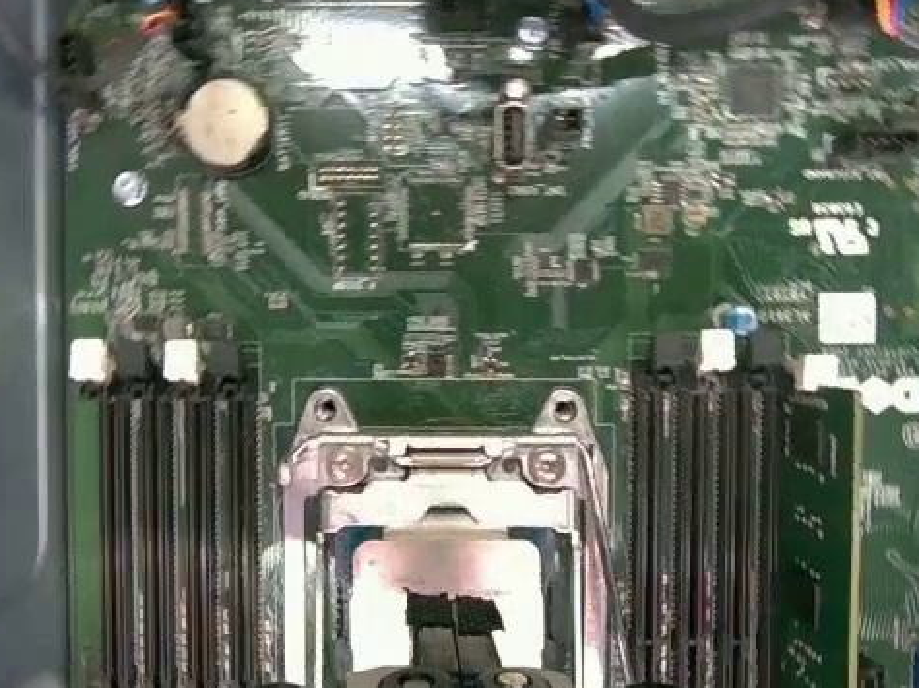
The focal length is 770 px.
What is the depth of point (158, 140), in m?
0.18
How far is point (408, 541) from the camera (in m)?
0.17
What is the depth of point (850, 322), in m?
0.18
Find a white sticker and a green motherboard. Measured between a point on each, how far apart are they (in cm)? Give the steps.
White sticker: at (846, 312), depth ≈ 18.0 cm
Green motherboard: at (712, 283), depth ≈ 18.1 cm
Offset in the image plane ≈ 3.2 cm
Depth offset = 18.1 - 18.0 = 0.1 cm
Distance = sqrt(offset in the image plane^2 + depth offset^2) = sqrt(3.2^2 + 0.1^2) = 3.2 cm
